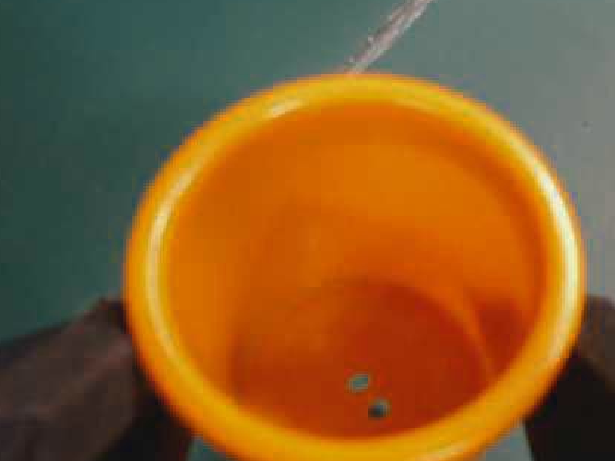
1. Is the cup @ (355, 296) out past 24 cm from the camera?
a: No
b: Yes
a: No
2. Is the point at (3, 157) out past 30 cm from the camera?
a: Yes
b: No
b: No
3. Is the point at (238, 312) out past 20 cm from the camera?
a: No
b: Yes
a: No
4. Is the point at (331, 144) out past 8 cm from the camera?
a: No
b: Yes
b: Yes
